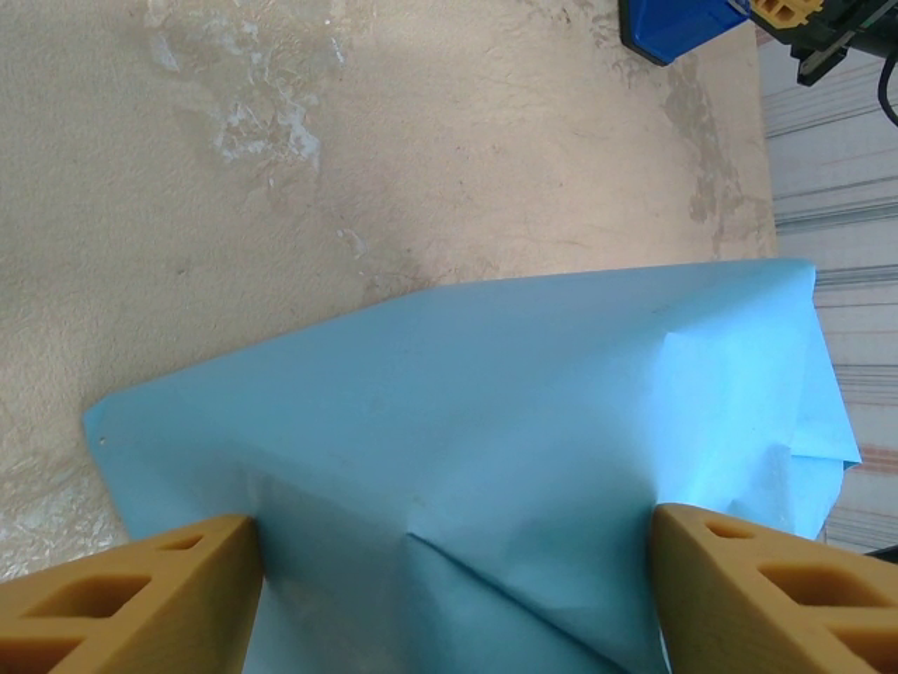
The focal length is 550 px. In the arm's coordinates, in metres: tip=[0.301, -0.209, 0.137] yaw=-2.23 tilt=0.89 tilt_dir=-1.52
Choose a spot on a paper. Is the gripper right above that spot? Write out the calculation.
Paper: pixel (453, 457)
Going straight down, the gripper lands at: (448, 533)
Error right in the image ≈ -0.012 m
Error up in the image ≈ 0.016 m
Image right, in the arm's axes = (cos(yaw), sin(yaw)) = (cos(-2.23), sin(-2.23)) = (-0.612, -0.790)
Image up, in the arm's axes = (-sin(yaw), cos(yaw)) = (0.790, -0.612)
Move = error right × image right + error up × image up = -0.012 × (-0.612, -0.790) + 0.016 × (0.790, -0.612) = (0.020, 0.000) m
Target = tip + move = (0.301, -0.209) + (0.020, 0.000) = (0.321, -0.209) m
Length of the move = √(0.020² + 0.000²) = 0.02000 m
Lined up (within 0.02 m)? 0.02000 ≥ 0.02, so no
